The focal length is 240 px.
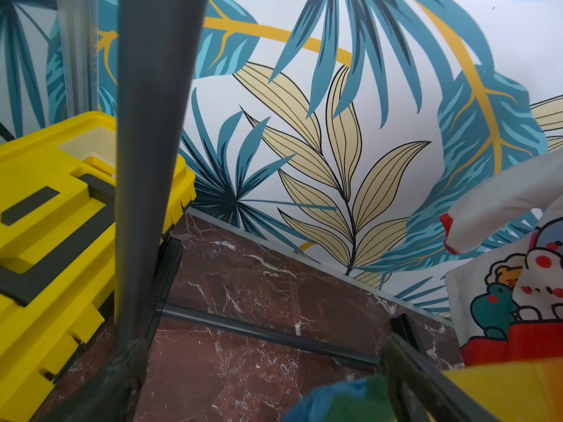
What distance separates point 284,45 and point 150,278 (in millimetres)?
355

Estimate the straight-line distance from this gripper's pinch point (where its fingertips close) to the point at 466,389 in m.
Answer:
0.167

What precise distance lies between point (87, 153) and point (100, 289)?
0.510ft

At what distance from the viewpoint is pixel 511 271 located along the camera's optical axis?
356 mm

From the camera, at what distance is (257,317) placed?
43.3 centimetres

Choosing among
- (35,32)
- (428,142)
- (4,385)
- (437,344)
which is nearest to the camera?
(4,385)

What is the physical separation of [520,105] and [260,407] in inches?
23.25

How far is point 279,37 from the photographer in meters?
0.348

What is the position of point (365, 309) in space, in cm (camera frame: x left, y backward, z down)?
(-19.9, -58.4, 22.3)

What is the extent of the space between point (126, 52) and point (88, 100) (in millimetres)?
456

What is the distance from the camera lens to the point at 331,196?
516mm

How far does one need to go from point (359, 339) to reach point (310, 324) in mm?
122

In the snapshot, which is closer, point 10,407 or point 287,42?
point 10,407

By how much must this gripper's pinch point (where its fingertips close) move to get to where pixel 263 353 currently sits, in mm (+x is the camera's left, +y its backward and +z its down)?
(25, -301, 174)

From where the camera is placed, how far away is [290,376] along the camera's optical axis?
396 millimetres

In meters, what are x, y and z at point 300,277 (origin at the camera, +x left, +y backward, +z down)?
(-0.041, -0.545, 0.143)

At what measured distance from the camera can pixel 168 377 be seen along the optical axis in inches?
12.26

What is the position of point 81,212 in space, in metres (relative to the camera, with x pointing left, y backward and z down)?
(0.208, -0.231, 0.002)

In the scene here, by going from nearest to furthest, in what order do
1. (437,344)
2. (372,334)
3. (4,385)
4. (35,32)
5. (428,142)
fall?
(4,385), (35,32), (428,142), (372,334), (437,344)

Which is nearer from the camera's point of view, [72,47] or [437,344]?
[72,47]

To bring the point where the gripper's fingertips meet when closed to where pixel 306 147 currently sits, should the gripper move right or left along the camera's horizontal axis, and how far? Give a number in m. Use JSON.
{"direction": "right", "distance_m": 0.052}

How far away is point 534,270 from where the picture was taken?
0.327 metres

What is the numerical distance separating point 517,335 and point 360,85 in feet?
1.261

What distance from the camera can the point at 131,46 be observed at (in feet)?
0.204

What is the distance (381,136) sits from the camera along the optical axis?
43.6cm

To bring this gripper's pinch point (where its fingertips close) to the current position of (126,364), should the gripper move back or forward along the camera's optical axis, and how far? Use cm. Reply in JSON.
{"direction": "back", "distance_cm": 1.9}

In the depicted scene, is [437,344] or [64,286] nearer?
[64,286]
